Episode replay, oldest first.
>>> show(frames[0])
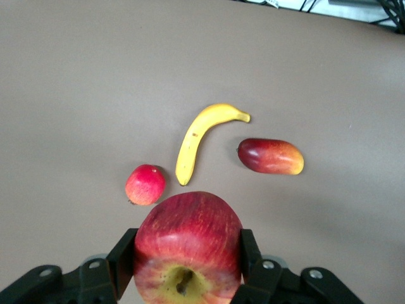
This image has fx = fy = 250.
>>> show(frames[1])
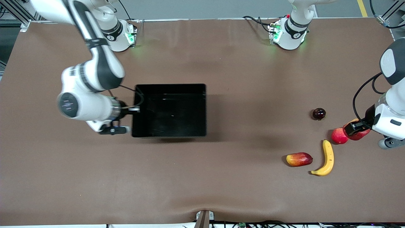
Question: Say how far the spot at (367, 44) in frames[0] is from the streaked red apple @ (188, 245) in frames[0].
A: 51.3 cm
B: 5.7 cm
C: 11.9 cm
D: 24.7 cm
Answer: A

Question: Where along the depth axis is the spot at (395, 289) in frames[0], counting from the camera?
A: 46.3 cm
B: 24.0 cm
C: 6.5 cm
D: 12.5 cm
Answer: A

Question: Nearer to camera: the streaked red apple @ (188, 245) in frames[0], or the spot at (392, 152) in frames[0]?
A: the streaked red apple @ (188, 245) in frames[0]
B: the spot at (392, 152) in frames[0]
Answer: A

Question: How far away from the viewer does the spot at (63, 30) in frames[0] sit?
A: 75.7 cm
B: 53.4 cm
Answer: B

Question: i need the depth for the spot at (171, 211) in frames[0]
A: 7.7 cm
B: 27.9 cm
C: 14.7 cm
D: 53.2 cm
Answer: C

